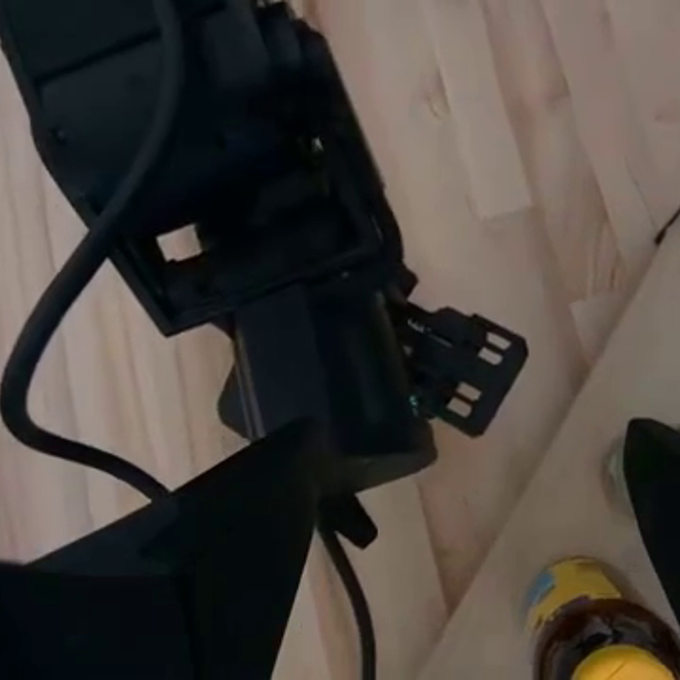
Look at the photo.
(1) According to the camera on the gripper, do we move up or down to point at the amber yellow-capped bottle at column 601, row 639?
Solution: Down.
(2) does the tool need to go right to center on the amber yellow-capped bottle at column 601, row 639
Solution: Yes.
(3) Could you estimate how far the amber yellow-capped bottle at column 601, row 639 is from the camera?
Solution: About 26 centimeters.
